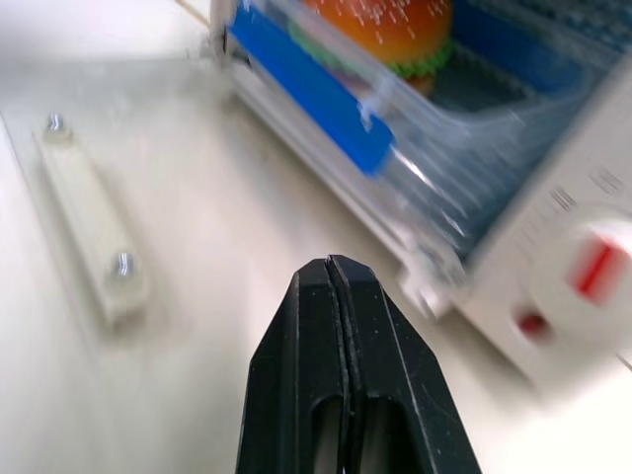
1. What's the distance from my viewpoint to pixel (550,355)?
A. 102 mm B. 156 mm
B
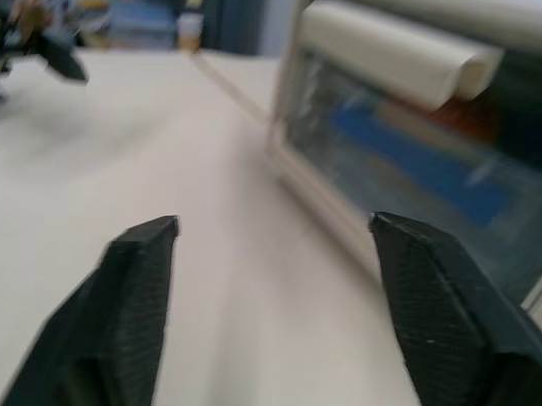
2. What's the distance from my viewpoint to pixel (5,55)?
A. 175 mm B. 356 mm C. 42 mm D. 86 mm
B
